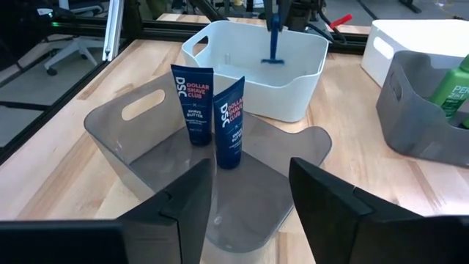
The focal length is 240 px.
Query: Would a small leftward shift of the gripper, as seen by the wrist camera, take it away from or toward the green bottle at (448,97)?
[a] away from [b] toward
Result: [a]
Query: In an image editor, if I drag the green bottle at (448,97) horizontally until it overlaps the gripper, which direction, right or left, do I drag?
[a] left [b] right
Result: [a]
